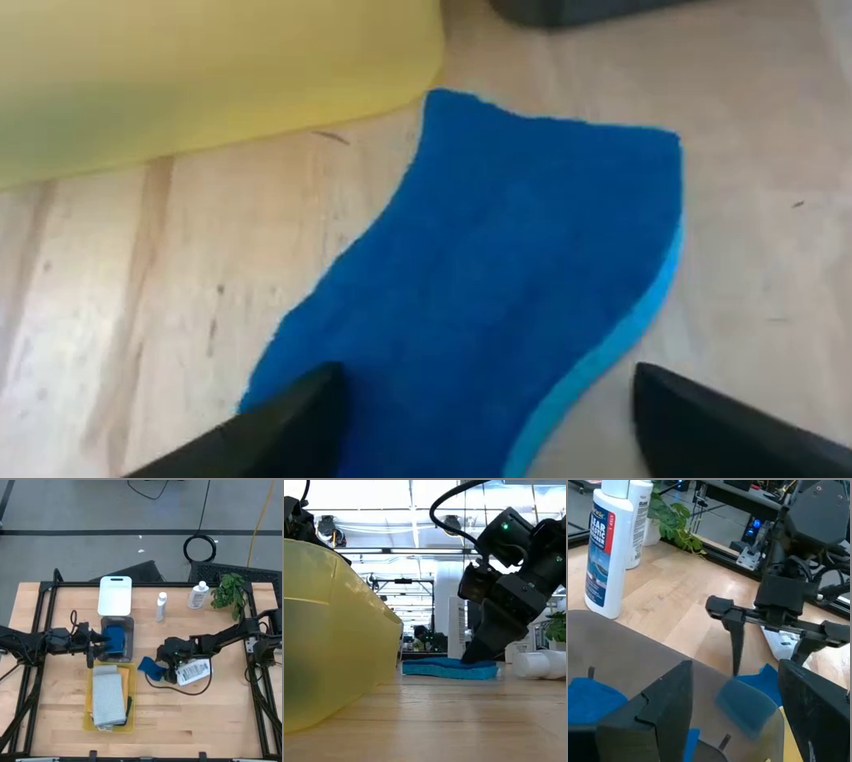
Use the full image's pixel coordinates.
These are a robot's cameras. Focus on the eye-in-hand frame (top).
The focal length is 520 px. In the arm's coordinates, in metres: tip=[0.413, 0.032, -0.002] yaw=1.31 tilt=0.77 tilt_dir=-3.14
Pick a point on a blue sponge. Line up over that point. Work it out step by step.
Blue sponge: pixel (467, 307)
Going straight down, the gripper lands at: (488, 382)
Offset right in the image ~ -0.001 m
Offset up in the image ~ 0.010 m
Image right, in the arm's axes = (cos(yaw), sin(yaw)) = (cos(1.31), sin(1.31)) = (0.258, 0.966)
Image up, in the arm's axes = (-sin(yaw), cos(yaw)) = (-0.966, 0.258)
Move = offset right * image right + offset up * image up = -0.001 * (0.258, 0.966) + 0.010 * (-0.966, 0.258) = (-0.010, 0.002) m
New position = tip + move = (0.413, 0.032) + (-0.010, 0.002) = (0.403, 0.034) m
Length of the move = sqrt((-0.010)**2 + 0.002**2) = 0.010 m
Already lined up (within 0.02 m)? 0.010 < 0.02, so yes
